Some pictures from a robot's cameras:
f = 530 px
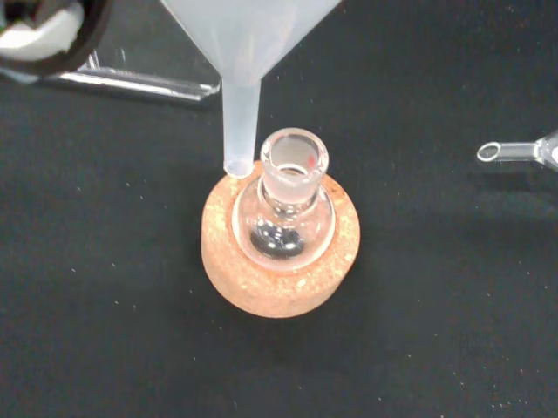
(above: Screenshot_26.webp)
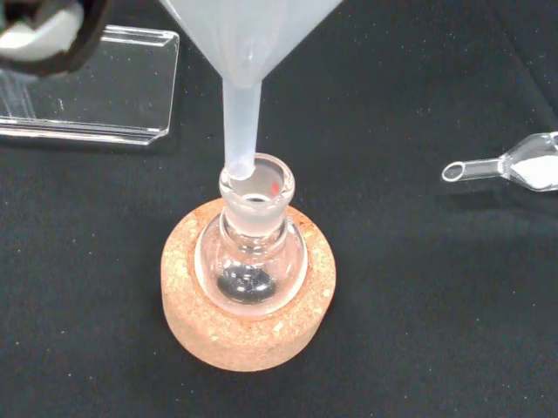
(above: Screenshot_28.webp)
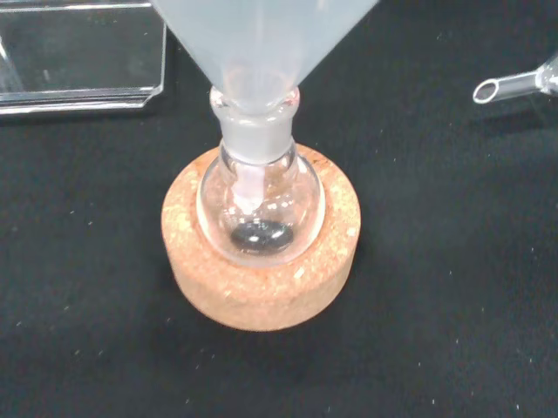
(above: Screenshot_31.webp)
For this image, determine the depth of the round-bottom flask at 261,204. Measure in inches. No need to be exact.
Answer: ~7 inches
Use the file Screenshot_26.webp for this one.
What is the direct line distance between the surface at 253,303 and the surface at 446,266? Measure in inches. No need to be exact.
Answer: ~5 inches
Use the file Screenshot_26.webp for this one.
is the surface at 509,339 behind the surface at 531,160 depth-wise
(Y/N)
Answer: N
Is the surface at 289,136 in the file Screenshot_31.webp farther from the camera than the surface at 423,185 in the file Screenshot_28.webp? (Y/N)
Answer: N
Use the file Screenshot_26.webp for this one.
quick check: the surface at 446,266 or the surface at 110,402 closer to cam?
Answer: The surface at 110,402
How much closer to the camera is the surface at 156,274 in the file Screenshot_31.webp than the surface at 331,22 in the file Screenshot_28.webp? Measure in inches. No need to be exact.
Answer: 7 inches
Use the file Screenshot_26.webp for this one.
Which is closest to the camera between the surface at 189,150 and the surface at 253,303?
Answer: The surface at 253,303
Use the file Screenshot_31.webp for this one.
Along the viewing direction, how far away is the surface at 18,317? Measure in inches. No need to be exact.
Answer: ~8 inches
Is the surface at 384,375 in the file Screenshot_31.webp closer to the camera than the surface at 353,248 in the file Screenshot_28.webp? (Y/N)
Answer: Y
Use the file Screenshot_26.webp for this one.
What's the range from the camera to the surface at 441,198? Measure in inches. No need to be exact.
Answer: ~13 inches
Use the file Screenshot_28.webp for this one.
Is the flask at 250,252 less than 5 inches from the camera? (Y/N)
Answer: N
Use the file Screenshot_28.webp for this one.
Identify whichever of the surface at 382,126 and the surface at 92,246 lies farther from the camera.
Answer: The surface at 382,126
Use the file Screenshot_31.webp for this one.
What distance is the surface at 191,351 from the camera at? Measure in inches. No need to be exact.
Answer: ~8 inches
